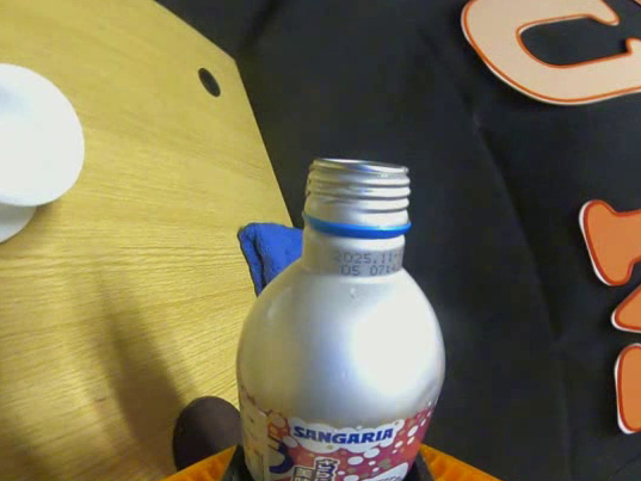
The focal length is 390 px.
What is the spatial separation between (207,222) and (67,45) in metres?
0.281

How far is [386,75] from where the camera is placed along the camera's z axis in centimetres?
48.4

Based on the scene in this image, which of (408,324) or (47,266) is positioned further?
(47,266)

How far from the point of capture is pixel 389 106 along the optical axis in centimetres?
48.3

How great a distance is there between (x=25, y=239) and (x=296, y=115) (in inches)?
17.38

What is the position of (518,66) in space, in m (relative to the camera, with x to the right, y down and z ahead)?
(0.261, -0.276, 0.414)

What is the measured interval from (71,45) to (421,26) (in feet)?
1.490

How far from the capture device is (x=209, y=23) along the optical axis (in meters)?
0.548

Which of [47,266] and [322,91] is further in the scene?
[322,91]

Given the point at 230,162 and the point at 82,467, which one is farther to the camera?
the point at 230,162

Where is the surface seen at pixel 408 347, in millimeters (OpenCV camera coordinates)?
(22, 29, 88)

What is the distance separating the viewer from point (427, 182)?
0.473 metres

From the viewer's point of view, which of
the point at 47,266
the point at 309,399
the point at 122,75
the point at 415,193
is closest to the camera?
the point at 309,399

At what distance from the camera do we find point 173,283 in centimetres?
31.1

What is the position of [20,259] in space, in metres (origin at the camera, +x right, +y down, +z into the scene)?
(-0.190, 0.006, 0.187)

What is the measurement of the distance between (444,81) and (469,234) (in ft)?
0.777

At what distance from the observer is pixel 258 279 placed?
0.422 m

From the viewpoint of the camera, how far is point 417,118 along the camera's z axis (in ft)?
1.544

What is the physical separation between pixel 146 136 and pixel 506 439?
61.1 cm

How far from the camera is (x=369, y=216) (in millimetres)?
89

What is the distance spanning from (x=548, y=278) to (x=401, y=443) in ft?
1.316

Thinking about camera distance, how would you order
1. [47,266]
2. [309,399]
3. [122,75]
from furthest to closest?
1. [122,75]
2. [47,266]
3. [309,399]

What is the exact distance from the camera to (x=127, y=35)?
0.379m
